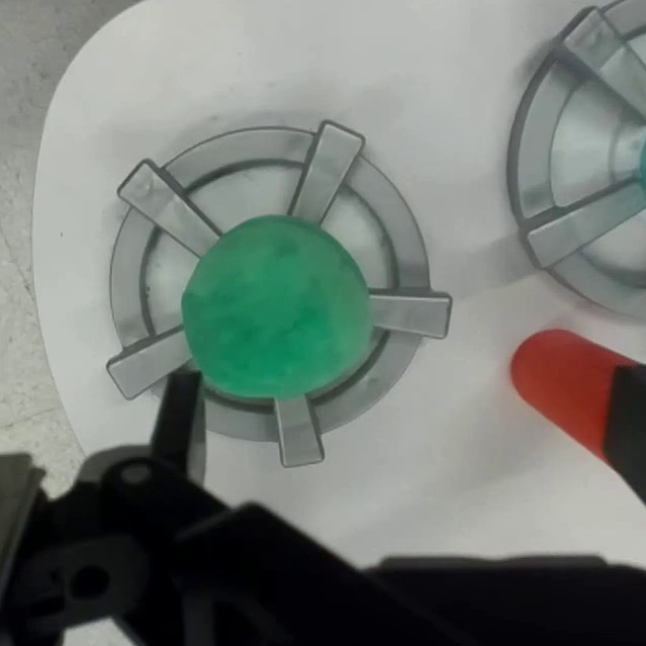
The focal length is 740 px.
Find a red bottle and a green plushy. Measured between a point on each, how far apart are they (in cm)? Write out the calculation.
Red bottle: at (562, 388), depth: about 26.4 cm
Green plushy: at (277, 305), depth: about 26.9 cm
Gap in the image plane: about 10.6 cm
Depth gap = 26.9 - 26.4 = 0.5 cm
Total distance = sqrt(gap in the image plane^2 + depth gap^2) = sqrt(10.6^2 + 0.5^2) = 10.6 cm
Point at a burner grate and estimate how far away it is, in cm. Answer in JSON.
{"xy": [411, 311], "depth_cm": 28.6}
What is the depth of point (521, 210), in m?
0.29
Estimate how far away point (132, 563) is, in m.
0.12
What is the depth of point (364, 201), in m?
0.29
